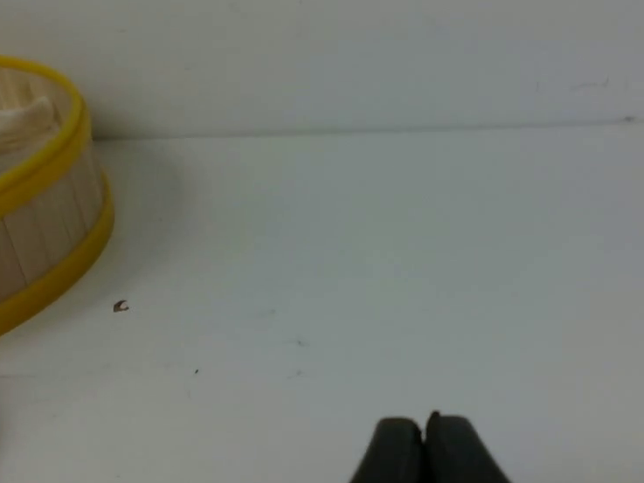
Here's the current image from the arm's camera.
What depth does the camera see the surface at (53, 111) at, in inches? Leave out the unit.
20.5

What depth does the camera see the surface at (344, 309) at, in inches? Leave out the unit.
15.9

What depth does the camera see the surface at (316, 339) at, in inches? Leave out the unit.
15.2

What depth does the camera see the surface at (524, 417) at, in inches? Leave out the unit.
12.8

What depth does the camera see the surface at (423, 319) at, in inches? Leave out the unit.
15.4

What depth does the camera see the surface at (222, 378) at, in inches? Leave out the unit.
14.5

